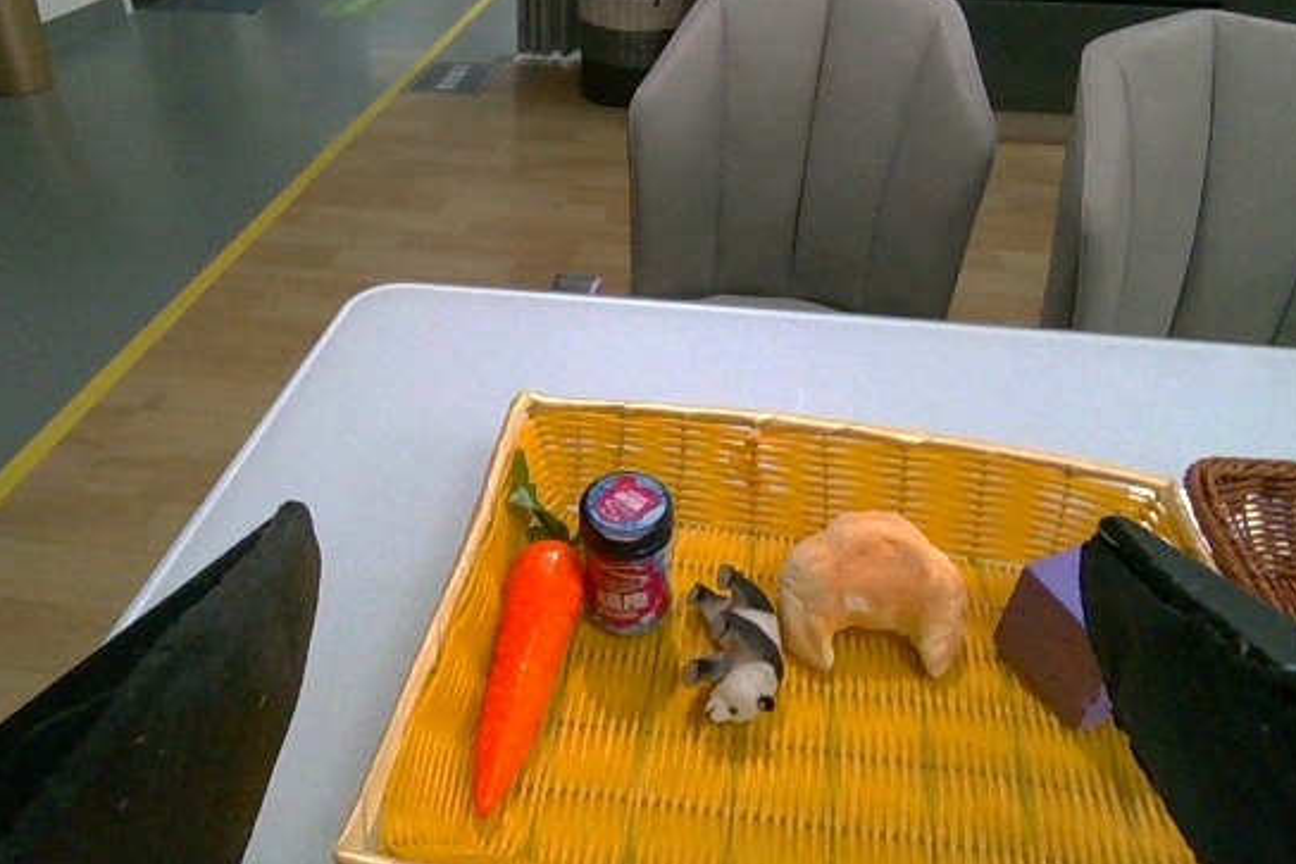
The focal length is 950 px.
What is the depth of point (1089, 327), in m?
0.98
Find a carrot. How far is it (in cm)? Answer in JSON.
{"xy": [527, 670], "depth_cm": 45.1}
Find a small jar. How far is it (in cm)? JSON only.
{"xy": [627, 553], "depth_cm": 45.4}
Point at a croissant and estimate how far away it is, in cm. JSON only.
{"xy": [873, 589], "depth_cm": 47.5}
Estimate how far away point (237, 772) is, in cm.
8.3
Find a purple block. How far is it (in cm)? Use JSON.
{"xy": [1039, 634], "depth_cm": 45.8}
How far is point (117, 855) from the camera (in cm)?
6.7
